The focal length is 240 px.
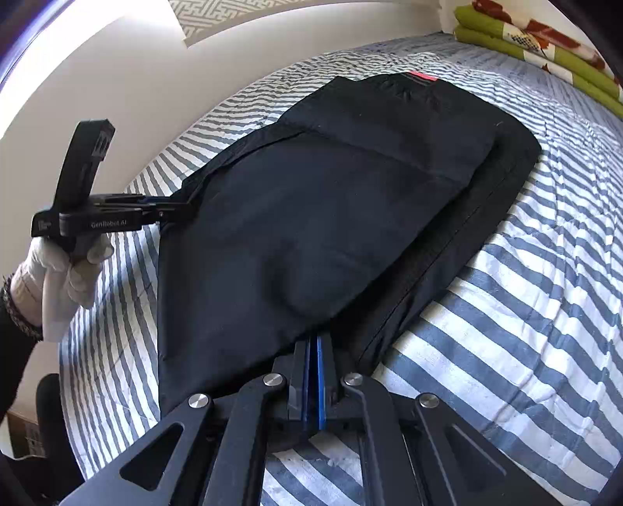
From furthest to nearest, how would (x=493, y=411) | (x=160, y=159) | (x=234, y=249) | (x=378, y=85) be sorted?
1. (x=160, y=159)
2. (x=378, y=85)
3. (x=234, y=249)
4. (x=493, y=411)

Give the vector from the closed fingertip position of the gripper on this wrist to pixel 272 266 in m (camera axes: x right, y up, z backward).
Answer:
(-0.025, 0.037, -0.008)

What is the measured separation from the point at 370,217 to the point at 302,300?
2.45 inches

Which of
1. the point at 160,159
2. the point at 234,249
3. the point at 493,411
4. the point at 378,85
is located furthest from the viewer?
the point at 160,159

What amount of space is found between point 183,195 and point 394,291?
23.8 cm

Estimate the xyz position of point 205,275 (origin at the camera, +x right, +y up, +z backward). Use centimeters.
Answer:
(-7.6, -0.6, -15.5)

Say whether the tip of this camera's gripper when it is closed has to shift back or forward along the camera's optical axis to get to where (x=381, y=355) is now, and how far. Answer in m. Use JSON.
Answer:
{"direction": "back", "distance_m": 0.023}

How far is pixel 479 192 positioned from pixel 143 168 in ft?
2.253

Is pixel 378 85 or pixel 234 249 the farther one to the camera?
pixel 378 85

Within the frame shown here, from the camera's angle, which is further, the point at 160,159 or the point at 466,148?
the point at 160,159

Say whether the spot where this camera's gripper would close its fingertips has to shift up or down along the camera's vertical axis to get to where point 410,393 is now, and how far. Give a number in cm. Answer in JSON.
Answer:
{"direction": "down", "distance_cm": 2.4}

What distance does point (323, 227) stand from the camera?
0.469 ft

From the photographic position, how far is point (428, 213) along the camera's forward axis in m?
0.123

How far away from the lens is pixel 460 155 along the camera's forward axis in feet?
0.457

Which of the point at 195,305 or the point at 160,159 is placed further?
the point at 160,159

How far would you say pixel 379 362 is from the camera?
4.29 inches

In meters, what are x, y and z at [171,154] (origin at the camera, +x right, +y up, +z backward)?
(-0.319, 0.251, -0.421)

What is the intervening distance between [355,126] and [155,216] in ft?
0.664

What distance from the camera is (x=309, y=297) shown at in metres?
0.120

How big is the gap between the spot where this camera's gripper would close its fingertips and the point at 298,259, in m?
0.042

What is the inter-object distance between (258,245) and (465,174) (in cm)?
15.1

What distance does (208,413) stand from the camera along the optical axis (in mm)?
58

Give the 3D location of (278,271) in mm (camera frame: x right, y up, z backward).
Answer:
(-20, -2, -135)

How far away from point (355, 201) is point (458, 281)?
0.080 meters

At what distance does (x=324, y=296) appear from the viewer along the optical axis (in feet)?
0.386

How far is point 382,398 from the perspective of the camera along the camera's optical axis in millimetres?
64

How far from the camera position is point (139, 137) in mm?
412
